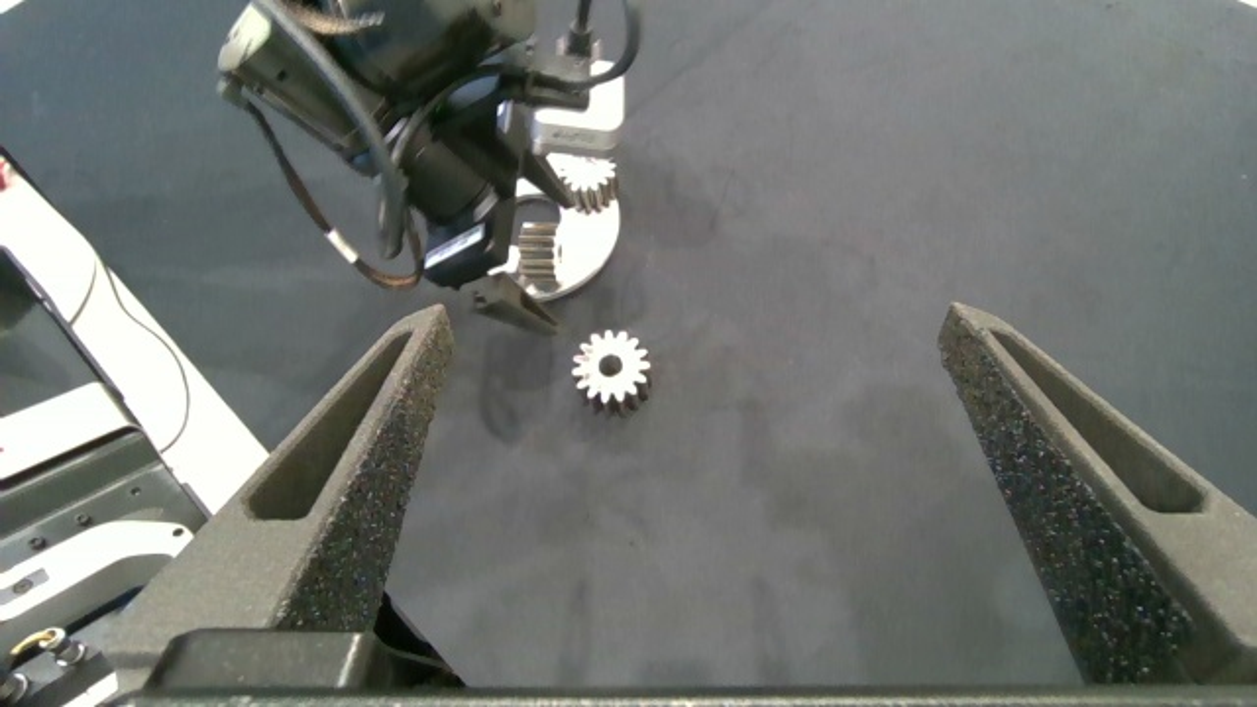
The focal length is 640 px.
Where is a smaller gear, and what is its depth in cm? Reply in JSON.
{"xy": [613, 366], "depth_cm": 43.6}
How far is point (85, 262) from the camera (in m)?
0.51
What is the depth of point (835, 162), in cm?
49.5
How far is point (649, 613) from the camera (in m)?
0.38
